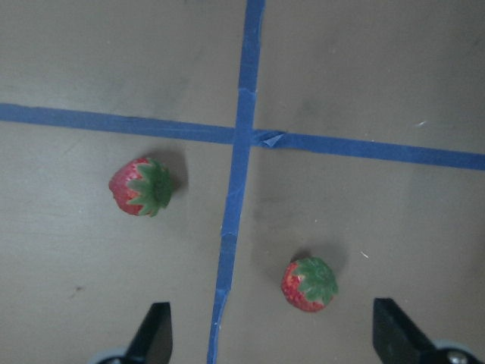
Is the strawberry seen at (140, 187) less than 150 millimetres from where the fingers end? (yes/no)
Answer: Yes
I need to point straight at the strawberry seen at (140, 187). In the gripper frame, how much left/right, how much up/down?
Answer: Left: 65 millimetres; up: 53 millimetres
